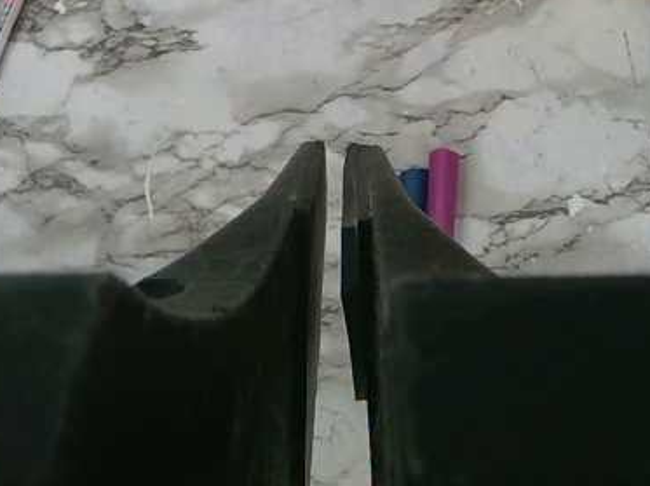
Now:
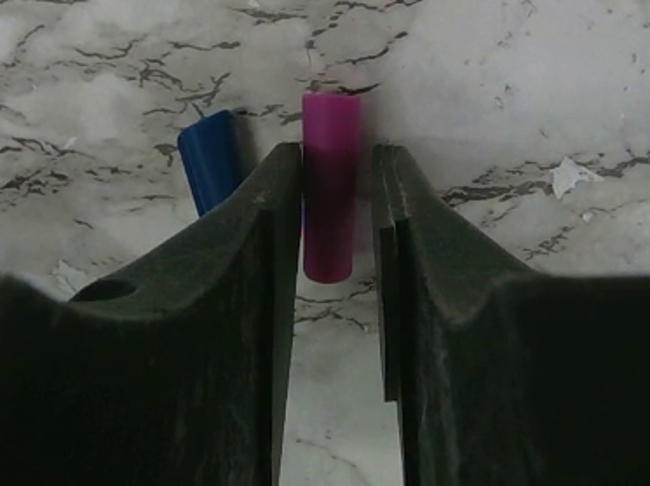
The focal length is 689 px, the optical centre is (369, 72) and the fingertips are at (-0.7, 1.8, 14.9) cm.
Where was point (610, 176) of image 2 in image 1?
[601, 204]
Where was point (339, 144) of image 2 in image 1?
[446, 185]
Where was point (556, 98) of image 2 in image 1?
[567, 159]
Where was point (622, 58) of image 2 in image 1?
[601, 137]
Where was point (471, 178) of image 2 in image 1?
[522, 205]
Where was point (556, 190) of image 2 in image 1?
[570, 212]
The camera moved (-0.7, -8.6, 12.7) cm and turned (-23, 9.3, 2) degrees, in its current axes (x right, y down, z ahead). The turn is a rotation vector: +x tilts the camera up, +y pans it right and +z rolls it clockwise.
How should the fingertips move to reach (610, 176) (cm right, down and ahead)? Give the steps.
Same point in image 1: (601, 204)
Lens distortion: small
Corrected for the turn = (601, 204) rotated by (23, -9.3, -2) degrees = (481, -83)
Shift in y = -83 - 176 = -259 px
Pixels from centre = -83 - 72 = -155 px
Depth = (focal length × move down - pixels from centre × move ahead) / shift = (689 × (-8.6) - (-155) × 12.7) / (-259) = (-5925.4 - (-1968.5)) / (-259) = -3956.9 / (-259) = 15.3 cm
Right of the camera = (x - centre x) × depth / focal length = (610 - 369) × 15.3 / 689 = 5.4 cm
Down from the camera = (y - centre y) × depth / focal length = (176 - 72) × 15.3 / 689 = 2.3 cm
Offset = (right, down, depth) - fingertips = (5.4, 2.3, 15.3) - (-0.7, 1.8, 14.9) = (6.1, 0.5, 0.4) cm
Between the fingers? no
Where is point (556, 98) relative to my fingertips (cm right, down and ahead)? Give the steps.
Same point in image 1: (567, 159)
Lens distortion: small
Corrected for the turn = (567, 159) rotated by (23, -9.3, -2) degrees = (451, -127)
Shift in y = -127 - 98 = -225 px
Pixels from centre = -127 - 72 = -199 px
Depth = (focal length × move down - pixels from centre × move ahead) / shift = (689 × (-8.6) - (-199) × 12.7) / (-225) = (-5925.4 - (-2527.3)) / (-225) = -3398.1 / (-225) = 15.1 cm
Right of the camera = (x - centre x) × depth / focal length = (556 - 369) × 15.1 / 689 = 4.1 cm
Down from the camera = (y - centre y) × depth / focal length = (98 - 72) × 15.1 / 689 = 0.6 cm
Offset = (right, down, depth) - fingertips = (4.1, 0.6, 15.1) - (-0.7, 1.8, 14.9) = (4.8, -1.2, 0.2) cm
Between the fingers? maybe
